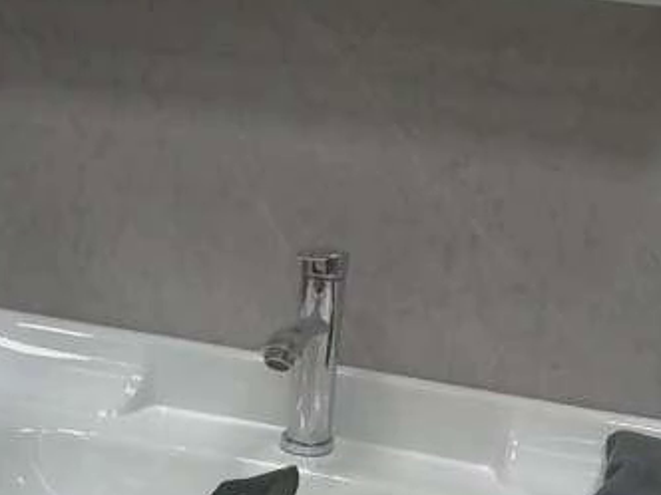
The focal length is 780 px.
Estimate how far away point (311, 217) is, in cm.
78.0
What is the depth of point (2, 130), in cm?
81.4
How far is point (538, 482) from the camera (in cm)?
70.0
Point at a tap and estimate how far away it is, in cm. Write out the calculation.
Location: (325, 269)
Edges: (294, 453), (310, 251)
Span in the image = sqrt((310 - 294)^2 + (453 - 251)^2) = 203 px
Physical span: about 19.1 cm
Distance = focal length * physical span / span in the image = 780 * 19.1 / 203 = 73.4 cm
